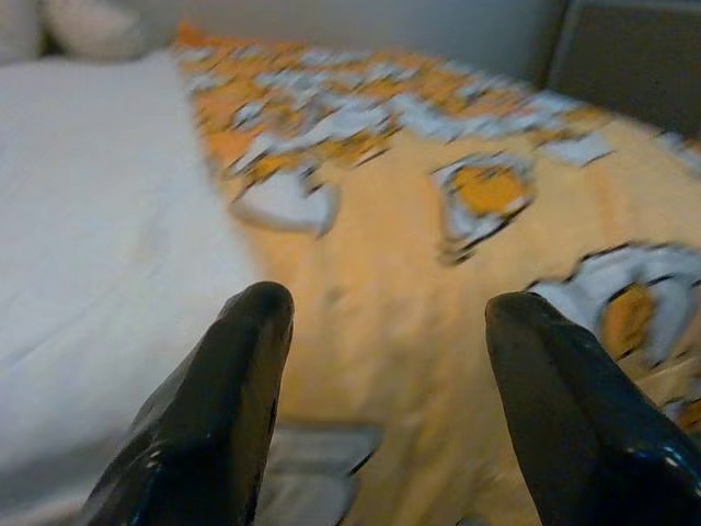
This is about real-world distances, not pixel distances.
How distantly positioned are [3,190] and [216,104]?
35.8cm

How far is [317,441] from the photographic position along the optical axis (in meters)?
0.359

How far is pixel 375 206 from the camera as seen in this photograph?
493 millimetres

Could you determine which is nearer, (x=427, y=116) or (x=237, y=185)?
(x=237, y=185)

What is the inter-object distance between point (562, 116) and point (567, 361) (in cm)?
84.1

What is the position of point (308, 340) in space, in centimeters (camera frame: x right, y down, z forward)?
(-3.8, 6.2, 36.8)

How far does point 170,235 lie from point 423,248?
0.260 m

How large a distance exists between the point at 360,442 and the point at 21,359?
27.3 centimetres

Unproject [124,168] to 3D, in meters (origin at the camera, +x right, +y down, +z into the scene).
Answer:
(-0.300, -0.126, 0.579)

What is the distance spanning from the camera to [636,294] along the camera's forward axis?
0.492 metres

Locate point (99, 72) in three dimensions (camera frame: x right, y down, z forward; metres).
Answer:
(-0.529, -0.399, 0.917)

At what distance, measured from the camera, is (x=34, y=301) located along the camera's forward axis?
37.7 centimetres

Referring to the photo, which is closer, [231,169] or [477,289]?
[477,289]

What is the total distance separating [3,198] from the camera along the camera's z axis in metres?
0.501

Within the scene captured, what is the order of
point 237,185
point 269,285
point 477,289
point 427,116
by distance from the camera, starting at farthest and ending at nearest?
1. point 427,116
2. point 237,185
3. point 477,289
4. point 269,285

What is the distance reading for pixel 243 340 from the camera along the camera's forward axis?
0.240ft

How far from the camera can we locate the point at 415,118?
2.421 ft

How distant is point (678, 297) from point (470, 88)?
1.867ft

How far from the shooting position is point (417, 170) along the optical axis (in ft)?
1.861

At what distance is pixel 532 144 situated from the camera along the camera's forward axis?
665 millimetres

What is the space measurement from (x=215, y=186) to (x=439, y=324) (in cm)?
32.1

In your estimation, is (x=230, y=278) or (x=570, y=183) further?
(x=570, y=183)

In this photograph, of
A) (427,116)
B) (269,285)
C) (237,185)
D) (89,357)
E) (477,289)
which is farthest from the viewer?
(427,116)
